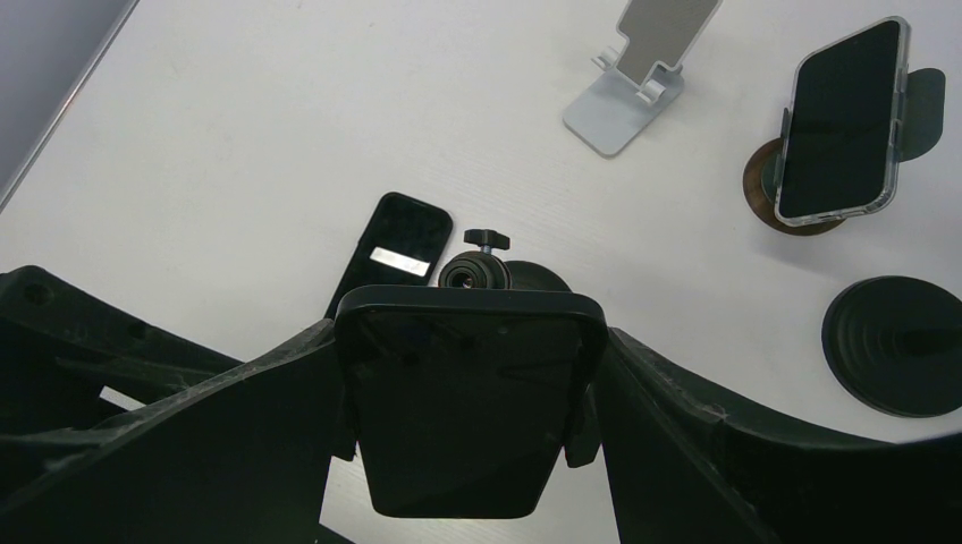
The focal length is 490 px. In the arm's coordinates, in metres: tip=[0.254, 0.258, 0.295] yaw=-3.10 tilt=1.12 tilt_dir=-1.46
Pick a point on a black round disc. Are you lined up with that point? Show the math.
Black round disc: pixel (903, 379)
Spot straight below the gripper: (469, 329)
Gap right in the picture: about 0.305 m
Gap up in the picture: about -0.009 m
Picture right, in the arm's axes = (cos(yaw), sin(yaw)) = (cos(-3.10), sin(-3.10)) = (-0.999, -0.042)
Picture up, in the arm's axes = (-sin(yaw), cos(yaw)) = (0.042, -0.999)
Move = gap right * picture right + gap up * picture up = 0.305 * (-0.999, -0.042) + (-0.009) * (0.042, -0.999) = (-0.305, -0.004) m
Goal = tip + move = (0.254, 0.258) + (-0.305, -0.004) = (-0.051, 0.254) m
Distance to move = sqrt((-0.305)^2 + (-0.004)^2) = 0.305 m
Lined up (within 0.02 m)? 0.305 >= 0.02, so no
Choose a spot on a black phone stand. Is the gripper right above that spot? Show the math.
Black phone stand: pixel (920, 136)
Spot straight below the gripper: (469, 329)
Gap right in the picture: about 0.267 m
Gap up in the picture: about 0.141 m
Picture right, in the arm's axes = (cos(yaw), sin(yaw)) = (cos(-3.10), sin(-3.10)) = (-0.999, -0.042)
Picture up, in the arm's axes = (-sin(yaw), cos(yaw)) = (0.042, -0.999)
Move = gap right * picture right + gap up * picture up = 0.267 * (-0.999, -0.042) + 0.141 * (0.042, -0.999) = (-0.261, -0.152) m
Goal = tip + move = (0.254, 0.258) + (-0.261, -0.152) = (-0.007, 0.106) m
Distance to move = sqrt((-0.261)^2 + (-0.152)^2) = 0.302 m
Lined up (within 0.02 m)? 0.302 >= 0.02, so no
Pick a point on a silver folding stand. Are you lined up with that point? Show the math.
Silver folding stand: pixel (639, 85)
Spot straight below the gripper: (469, 329)
Gap right in the picture: about 0.113 m
Gap up in the picture: about 0.240 m
Picture right, in the arm's axes = (cos(yaw), sin(yaw)) = (cos(-3.10), sin(-3.10)) = (-0.999, -0.042)
Picture up, in the arm's axes = (-sin(yaw), cos(yaw)) = (0.042, -0.999)
Move = gap right * picture right + gap up * picture up = 0.113 * (-0.999, -0.042) + 0.240 * (0.042, -0.999) = (-0.103, -0.245) m
Goal = tip + move = (0.254, 0.258) + (-0.103, -0.245) = (0.151, 0.013) m
Distance to move = sqrt((-0.103)^2 + (-0.245)^2) = 0.266 m
Lined up (within 0.02 m)? 0.266 >= 0.02, so no
